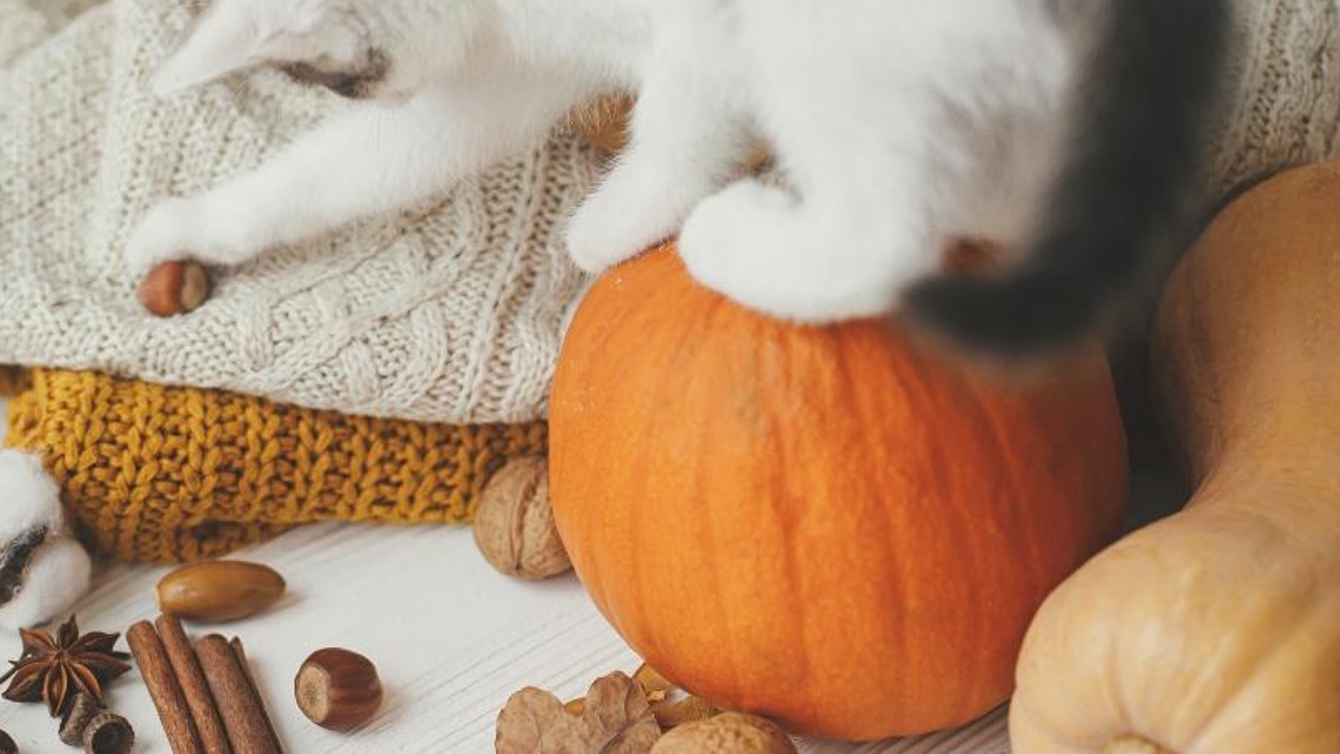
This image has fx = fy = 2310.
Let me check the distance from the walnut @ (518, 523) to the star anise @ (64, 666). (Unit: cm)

14.4 cm.

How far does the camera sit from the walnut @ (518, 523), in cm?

72.5 cm.

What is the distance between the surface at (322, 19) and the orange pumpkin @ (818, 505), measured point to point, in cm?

19.1 cm.

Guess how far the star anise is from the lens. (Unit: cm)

69.2 cm.

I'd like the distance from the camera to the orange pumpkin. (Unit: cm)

62.0 cm.

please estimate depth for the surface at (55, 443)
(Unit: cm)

72.6 cm.

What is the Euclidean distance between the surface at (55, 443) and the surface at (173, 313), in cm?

5.4 cm.

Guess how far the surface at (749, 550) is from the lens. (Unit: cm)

62.4 cm.

